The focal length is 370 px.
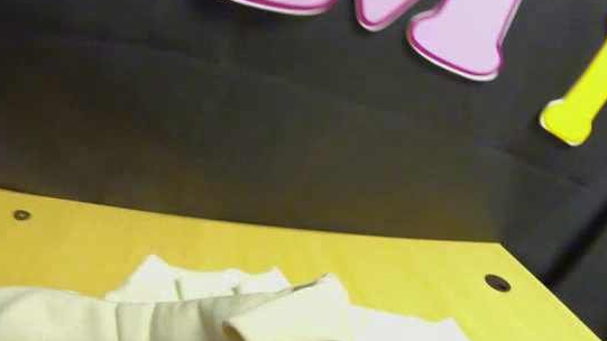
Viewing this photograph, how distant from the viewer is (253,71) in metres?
0.36

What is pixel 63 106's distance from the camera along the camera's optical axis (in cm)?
34.0

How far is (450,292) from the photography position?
480mm

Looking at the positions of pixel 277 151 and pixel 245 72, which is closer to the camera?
pixel 245 72

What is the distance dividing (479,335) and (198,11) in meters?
0.55

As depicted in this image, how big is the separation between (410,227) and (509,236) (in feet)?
0.87

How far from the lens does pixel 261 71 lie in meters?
0.36

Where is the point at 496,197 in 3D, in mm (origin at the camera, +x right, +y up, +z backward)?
(337, -50, -563)

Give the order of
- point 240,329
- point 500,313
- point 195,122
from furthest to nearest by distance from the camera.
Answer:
point 500,313 → point 195,122 → point 240,329

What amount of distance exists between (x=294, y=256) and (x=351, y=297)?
4.16 inches

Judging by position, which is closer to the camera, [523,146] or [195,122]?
[195,122]

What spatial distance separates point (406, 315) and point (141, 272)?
0.33m

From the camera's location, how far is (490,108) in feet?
1.44

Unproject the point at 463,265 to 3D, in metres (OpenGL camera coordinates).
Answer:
(0.279, -0.187, -0.563)

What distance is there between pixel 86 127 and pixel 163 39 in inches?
5.96

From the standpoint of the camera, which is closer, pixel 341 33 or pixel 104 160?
pixel 341 33

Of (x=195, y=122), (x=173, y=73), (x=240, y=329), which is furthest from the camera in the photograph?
(x=195, y=122)

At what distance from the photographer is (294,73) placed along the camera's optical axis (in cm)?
37.1

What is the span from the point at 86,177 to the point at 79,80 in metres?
0.16

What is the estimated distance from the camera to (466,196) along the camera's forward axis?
21.62 inches

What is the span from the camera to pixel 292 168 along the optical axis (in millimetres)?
462

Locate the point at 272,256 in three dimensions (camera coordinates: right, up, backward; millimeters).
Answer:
(-44, -131, -472)

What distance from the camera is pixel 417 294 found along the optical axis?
0.46 metres
